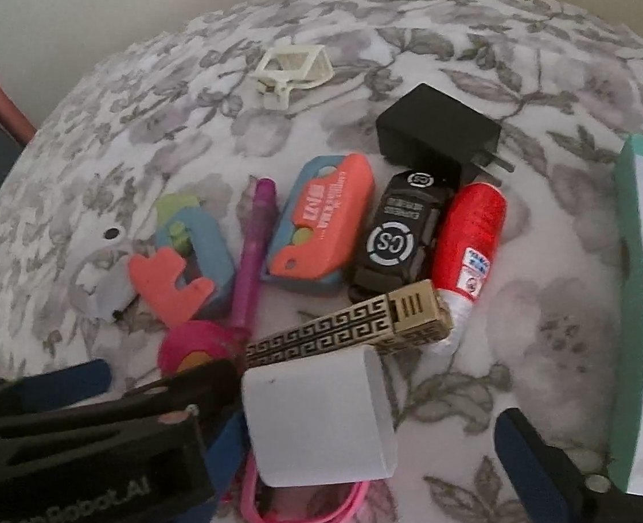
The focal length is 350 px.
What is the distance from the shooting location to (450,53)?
0.220 m

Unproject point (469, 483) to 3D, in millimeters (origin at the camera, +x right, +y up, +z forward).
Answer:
(55, -83, 105)

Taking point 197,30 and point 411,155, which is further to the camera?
point 197,30

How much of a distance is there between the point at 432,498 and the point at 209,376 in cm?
9.5

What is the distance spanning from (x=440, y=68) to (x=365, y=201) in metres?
0.140

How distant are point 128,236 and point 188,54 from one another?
0.285 meters

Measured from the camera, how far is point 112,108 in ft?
1.250

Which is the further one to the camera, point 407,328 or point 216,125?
point 216,125

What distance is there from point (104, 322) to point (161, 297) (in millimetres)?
76

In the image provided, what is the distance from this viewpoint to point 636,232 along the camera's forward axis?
0.103 m

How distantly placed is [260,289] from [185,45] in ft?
1.404

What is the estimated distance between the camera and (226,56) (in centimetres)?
32.5

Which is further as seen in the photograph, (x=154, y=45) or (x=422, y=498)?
(x=154, y=45)

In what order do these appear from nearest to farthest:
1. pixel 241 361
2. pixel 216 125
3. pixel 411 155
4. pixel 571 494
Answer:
pixel 571 494, pixel 241 361, pixel 411 155, pixel 216 125

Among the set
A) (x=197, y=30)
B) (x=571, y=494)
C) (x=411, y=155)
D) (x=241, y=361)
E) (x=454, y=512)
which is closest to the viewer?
(x=571, y=494)

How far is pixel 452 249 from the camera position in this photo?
0.425 ft

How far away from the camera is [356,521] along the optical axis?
111 millimetres

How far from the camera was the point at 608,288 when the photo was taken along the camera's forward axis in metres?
0.121

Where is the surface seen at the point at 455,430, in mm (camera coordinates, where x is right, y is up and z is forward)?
(51, -64, 117)

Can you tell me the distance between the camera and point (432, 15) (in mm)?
263

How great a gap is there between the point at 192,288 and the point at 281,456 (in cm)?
9.4

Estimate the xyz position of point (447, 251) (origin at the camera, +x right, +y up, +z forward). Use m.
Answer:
(0.048, 0.004, 0.131)

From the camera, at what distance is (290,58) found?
9.05 inches
